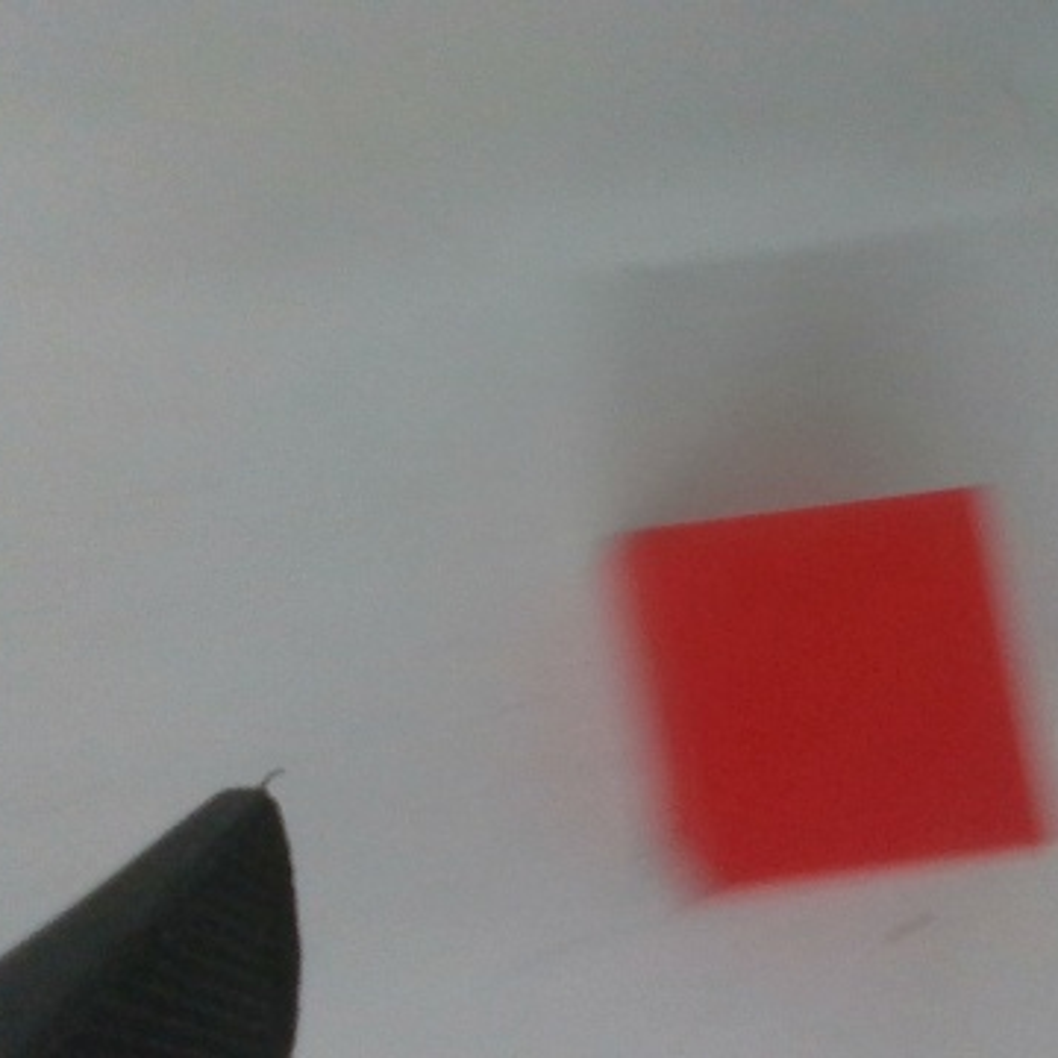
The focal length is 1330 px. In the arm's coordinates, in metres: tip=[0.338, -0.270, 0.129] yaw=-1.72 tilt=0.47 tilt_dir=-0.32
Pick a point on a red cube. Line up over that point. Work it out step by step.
Red cube: pixel (830, 683)
Spot straight below the gripper: (663, 781)
Error right in the image ≈ 0.023 m
Error up in the image ≈ 0.013 m
Image right, in the arm's axes = (cos(yaw), sin(yaw)) = (cos(-1.72), sin(-1.72)) = (-0.149, -0.989)
Image up, in the arm's axes = (-sin(yaw), cos(yaw)) = (0.989, -0.149)
Move = error right · image right + error up · image up = 0.023 · (-0.149, -0.989) + 0.013 · (0.989, -0.149) = (0.009, -0.025) m
New position = tip + move = (0.338, -0.270) + (0.009, -0.025) = (0.347, -0.295) m
Length of the move = √(0.009² + (-0.025)²) = 0.027 m
Already lined up (within 0.02 m)? 0.027 ≥ 0.02, so no
